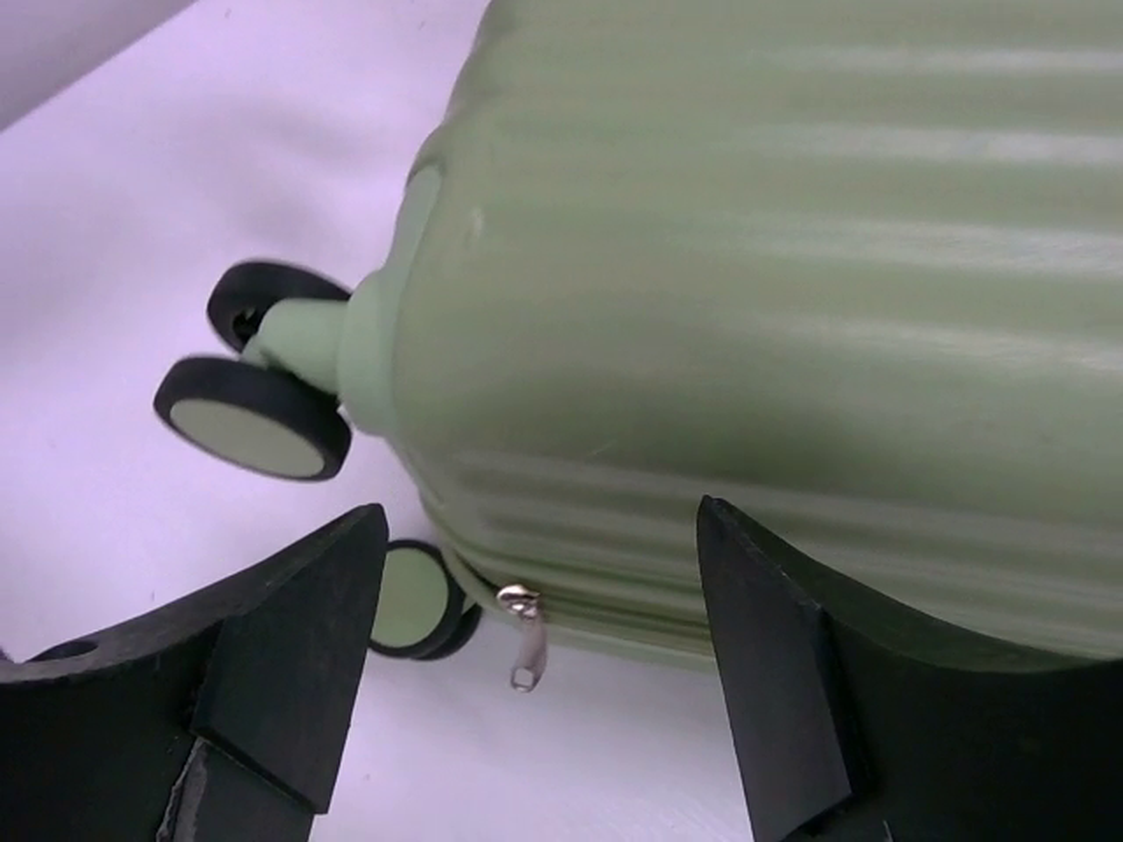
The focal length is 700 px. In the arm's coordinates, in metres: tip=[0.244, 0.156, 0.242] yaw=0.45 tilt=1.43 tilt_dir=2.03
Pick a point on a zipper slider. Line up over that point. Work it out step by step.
Zipper slider: pixel (516, 600)
Where the gripper would land: (590, 706)
Gap right in the picture ≈ -0.018 m
Gap up in the picture ≈ 0.011 m
Picture right, in the arm's axes = (cos(yaw), sin(yaw)) = (cos(0.45), sin(0.45)) = (0.900, 0.435)
Picture up, in the arm's axes = (-sin(yaw), cos(yaw)) = (-0.435, 0.900)
Move = gap right × picture right + gap up × picture up = -0.018 × (0.900, 0.435) + 0.011 × (-0.435, 0.900) = (-0.021, 0.002) m
Target = tip + move = (0.244, 0.156) + (-0.021, 0.002) = (0.223, 0.158) m
Length of the move = √((-0.021)² + 0.002²) = 0.021 m
Already lined up (within 0.02 m)? 0.021 ≥ 0.02, so no
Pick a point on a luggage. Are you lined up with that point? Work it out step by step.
Luggage: pixel (778, 258)
Where the gripper would land: (590, 706)
Gap right in the picture ≈ 0.052 m
Gap up in the picture ≈ 0.041 m
Picture right, in the arm's axes = (cos(yaw), sin(yaw)) = (cos(0.45), sin(0.45)) = (0.900, 0.435)
Picture up, in the arm's axes = (-sin(yaw), cos(yaw)) = (-0.435, 0.900)
Move = gap right × picture right + gap up × picture up = 0.052 × (0.900, 0.435) + 0.041 × (-0.435, 0.900) = (0.029, 0.060) m
Target = tip + move = (0.244, 0.156) + (0.029, 0.060) = (0.273, 0.216) m
Length of the move = √(0.029² + 0.060²) = 0.067 m
Lined up (within 0.02 m)? 0.067 ≥ 0.02, so no
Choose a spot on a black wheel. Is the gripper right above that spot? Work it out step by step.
Black wheel: pixel (251, 285)
Where the gripper would land: (590, 706)
Gap right in the picture ≈ -0.087 m
Gap up in the picture ≈ 0.081 m
Picture right, in the arm's axes = (cos(yaw), sin(yaw)) = (cos(0.45), sin(0.45)) = (0.900, 0.435)
Picture up, in the arm's axes = (-sin(yaw), cos(yaw)) = (-0.435, 0.900)
Move = gap right × picture right + gap up × picture up = -0.087 × (0.900, 0.435) + 0.081 × (-0.435, 0.900) = (-0.114, 0.035) m
Target = tip + move = (0.244, 0.156) + (-0.114, 0.035) = (0.130, 0.191) m
Length of the move = √((-0.114)² + 0.035²) = 0.119 m
Lined up (within 0.02 m)? 0.119 ≥ 0.02, so no
